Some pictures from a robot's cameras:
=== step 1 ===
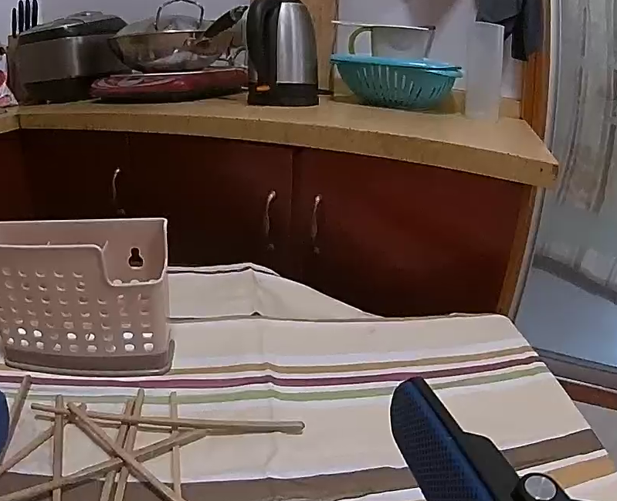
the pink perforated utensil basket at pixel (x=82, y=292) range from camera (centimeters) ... 39.1
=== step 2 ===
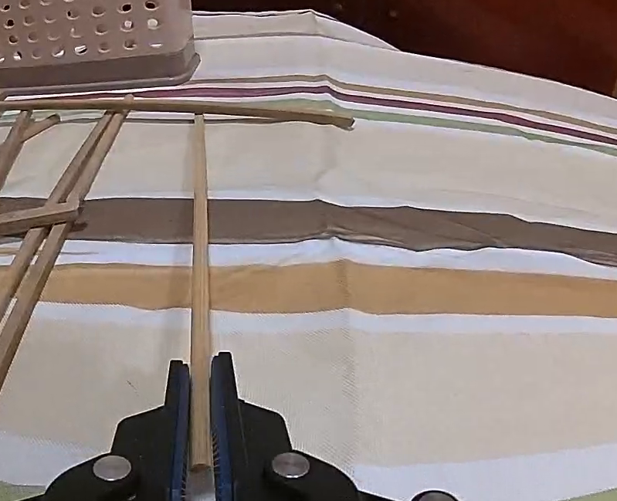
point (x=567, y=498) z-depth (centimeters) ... 12.4
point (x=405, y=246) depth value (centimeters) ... 20.2
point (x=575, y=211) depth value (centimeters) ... 23.7
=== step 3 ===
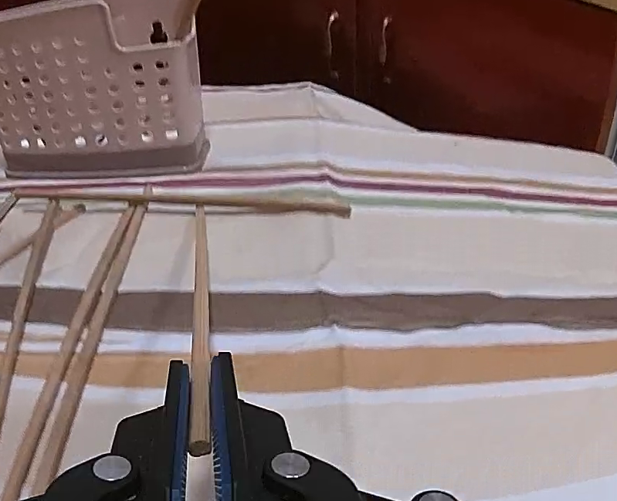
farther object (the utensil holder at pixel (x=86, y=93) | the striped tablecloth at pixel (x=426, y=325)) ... utensil holder
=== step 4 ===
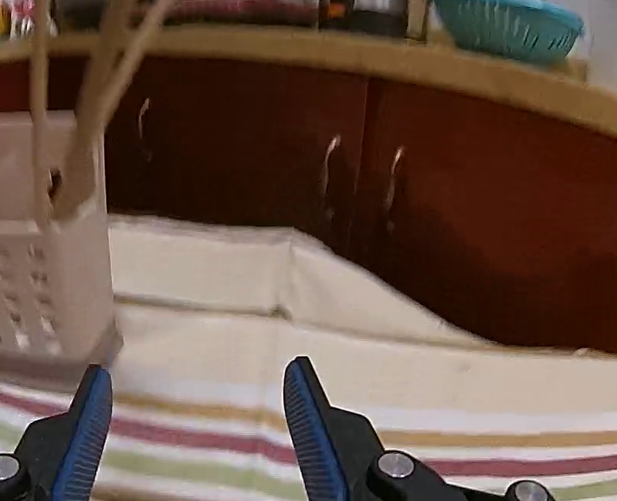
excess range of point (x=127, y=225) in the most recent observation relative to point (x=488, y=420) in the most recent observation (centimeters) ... 20.5
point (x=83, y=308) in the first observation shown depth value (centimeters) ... 39.8
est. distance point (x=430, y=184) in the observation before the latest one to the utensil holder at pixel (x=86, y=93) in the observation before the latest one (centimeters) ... 27.1
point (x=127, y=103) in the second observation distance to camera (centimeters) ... 28.0
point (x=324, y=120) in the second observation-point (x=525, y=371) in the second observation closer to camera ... point (x=525, y=371) in the second observation
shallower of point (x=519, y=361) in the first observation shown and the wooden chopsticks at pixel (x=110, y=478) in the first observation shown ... wooden chopsticks at pixel (x=110, y=478) in the first observation shown
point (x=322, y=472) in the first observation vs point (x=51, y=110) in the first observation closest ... point (x=322, y=472) in the first observation
